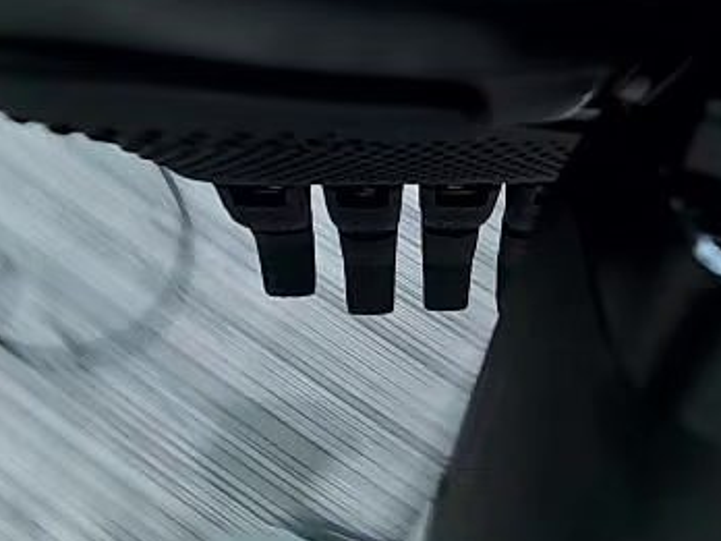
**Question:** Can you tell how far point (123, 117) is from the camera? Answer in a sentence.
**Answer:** From where the picture was taken, point (123, 117) is about 7.3 cm away.

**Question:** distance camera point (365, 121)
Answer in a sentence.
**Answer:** From the lens, point (365, 121) is about 7.2 cm away.

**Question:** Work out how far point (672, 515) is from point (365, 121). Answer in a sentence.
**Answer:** Measured point to point, point (672, 515) and point (365, 121) are 5.0 cm apart.

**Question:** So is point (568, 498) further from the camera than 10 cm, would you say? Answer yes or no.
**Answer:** no

